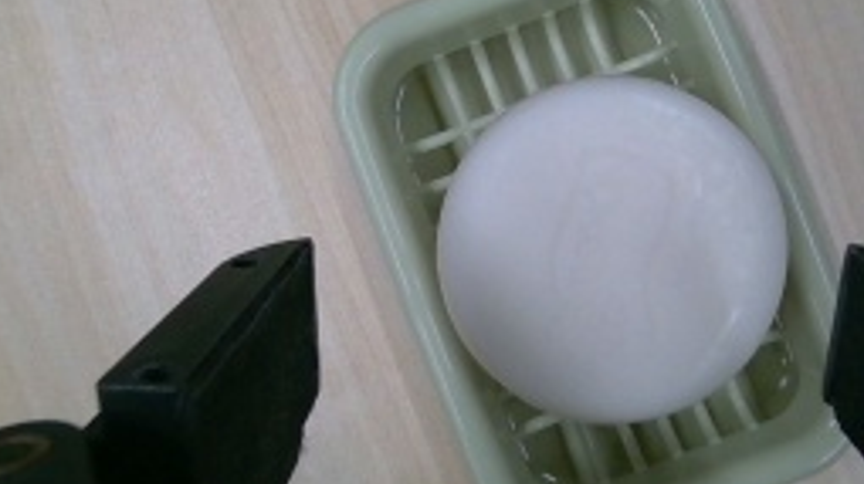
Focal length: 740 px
The pale green soap dish @ column 384, row 99 is the destination. Which way should the round white soap @ column 614, row 245 be pushed: left or right?
left
The round white soap @ column 614, row 245 narrower than 10cm? Answer yes or no.
yes
In image coordinates, must the pale green soap dish @ column 384, row 99 move up or down to reach the round white soap @ column 614, row 245?
down
